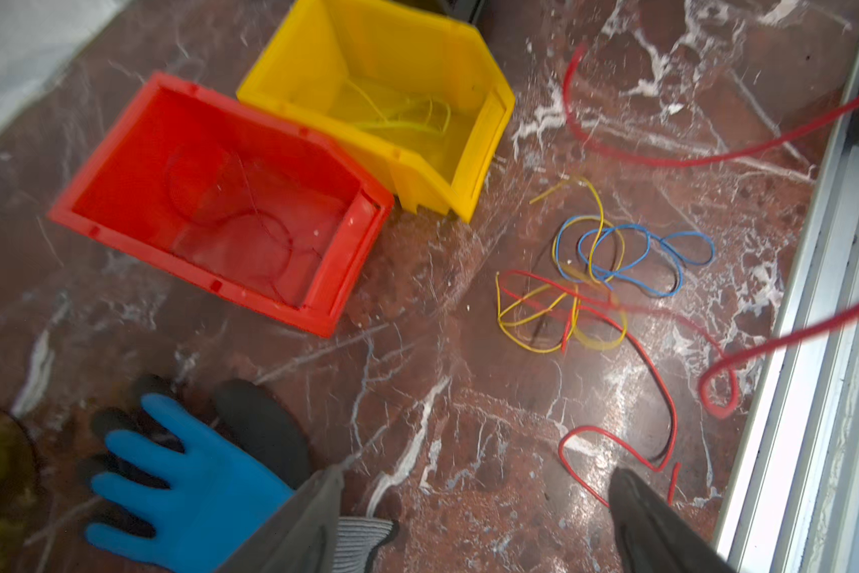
Of the blue glove at pixel [224, 493] and the red bin at pixel [210, 188], which sits deeper in the scene?
I think the red bin.

Does a 7 centimetres opening suffice to grasp the red bin at pixel [210, 188] across its width? (Y/N)
N.

